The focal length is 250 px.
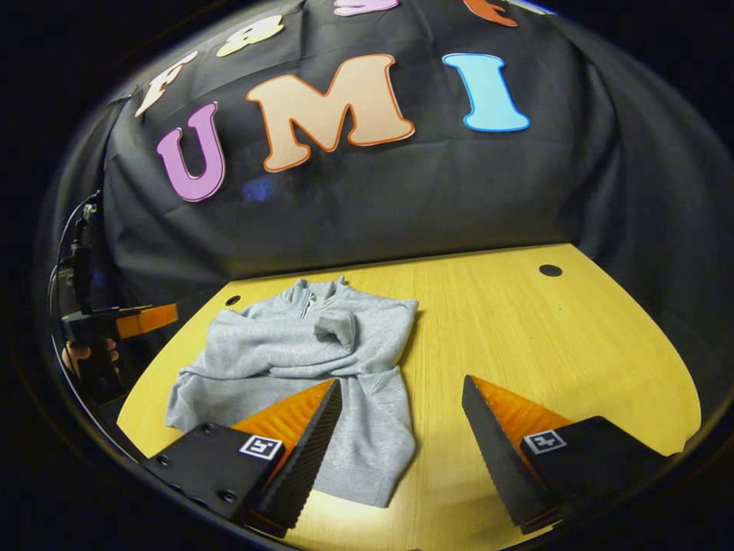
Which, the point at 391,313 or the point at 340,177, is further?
the point at 340,177

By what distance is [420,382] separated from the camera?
29.7 cm

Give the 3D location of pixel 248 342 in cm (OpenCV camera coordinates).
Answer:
(-20.6, 12.6, 37.3)

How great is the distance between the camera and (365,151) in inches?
19.93

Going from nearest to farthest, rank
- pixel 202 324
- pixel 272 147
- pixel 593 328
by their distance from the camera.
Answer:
pixel 593 328, pixel 272 147, pixel 202 324

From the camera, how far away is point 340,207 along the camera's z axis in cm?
59.3

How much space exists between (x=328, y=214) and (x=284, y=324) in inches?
13.57

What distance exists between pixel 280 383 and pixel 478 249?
56.6 centimetres

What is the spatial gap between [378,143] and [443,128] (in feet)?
0.504

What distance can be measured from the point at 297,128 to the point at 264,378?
59.5cm

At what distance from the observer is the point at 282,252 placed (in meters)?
0.688

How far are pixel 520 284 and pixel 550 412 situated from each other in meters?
0.421

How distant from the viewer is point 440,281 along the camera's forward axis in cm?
51.7

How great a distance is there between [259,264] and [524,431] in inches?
30.68

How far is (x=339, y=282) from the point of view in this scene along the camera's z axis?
1.980 ft

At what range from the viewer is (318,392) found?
0.128 m

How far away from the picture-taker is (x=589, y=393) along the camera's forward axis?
0.175 meters

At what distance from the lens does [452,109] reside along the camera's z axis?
41.6 centimetres

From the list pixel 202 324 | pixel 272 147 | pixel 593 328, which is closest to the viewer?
pixel 593 328

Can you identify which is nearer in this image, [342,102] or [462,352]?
[462,352]

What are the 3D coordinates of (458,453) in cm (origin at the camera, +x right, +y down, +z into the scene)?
(9.0, 21.9, 18.5)

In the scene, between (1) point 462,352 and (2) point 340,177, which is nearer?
(1) point 462,352

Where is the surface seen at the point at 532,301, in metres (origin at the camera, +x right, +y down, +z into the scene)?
(0.296, 0.053, 0.368)
